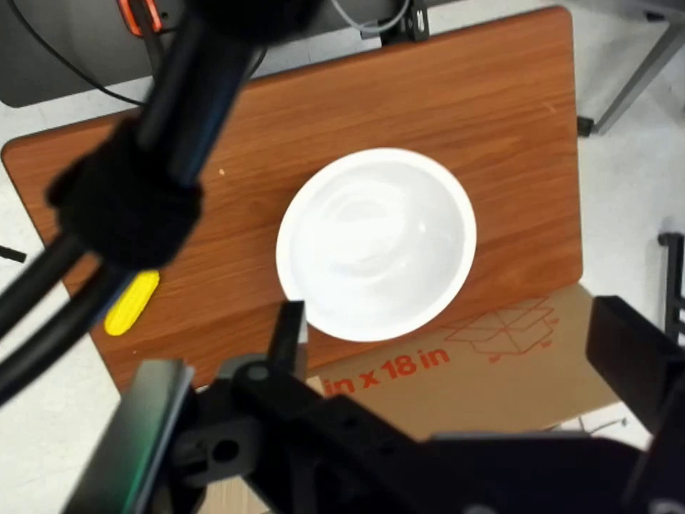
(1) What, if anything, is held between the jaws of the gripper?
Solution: Nothing
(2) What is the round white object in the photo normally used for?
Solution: It is a bowl, normally used for holding or serving food.
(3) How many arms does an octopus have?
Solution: Eight arms
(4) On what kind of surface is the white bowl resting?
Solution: A brown wooden tabletop
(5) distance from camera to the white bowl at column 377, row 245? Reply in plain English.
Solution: Approximately 0.586m.
